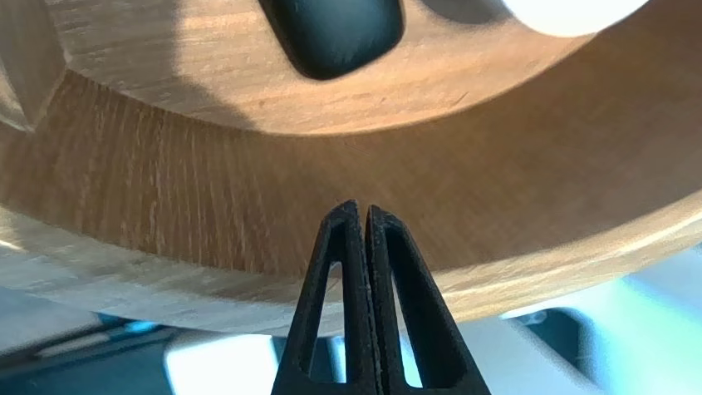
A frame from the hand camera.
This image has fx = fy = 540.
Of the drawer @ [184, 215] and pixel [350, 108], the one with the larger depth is pixel [350, 108].
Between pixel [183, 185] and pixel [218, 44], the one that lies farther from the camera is pixel [218, 44].
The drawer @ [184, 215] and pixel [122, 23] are 0.089 m apart.
